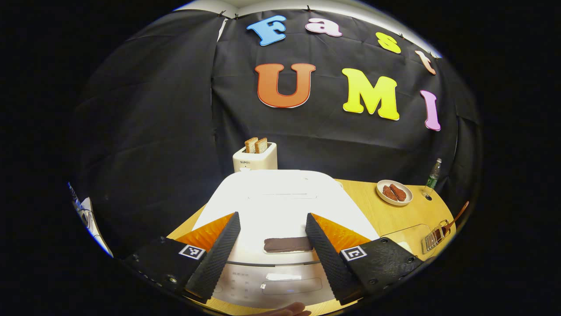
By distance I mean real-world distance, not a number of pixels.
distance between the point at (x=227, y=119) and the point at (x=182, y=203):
614 mm
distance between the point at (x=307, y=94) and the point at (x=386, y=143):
514 mm
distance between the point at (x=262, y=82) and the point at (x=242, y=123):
275 mm
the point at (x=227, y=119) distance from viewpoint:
722 mm
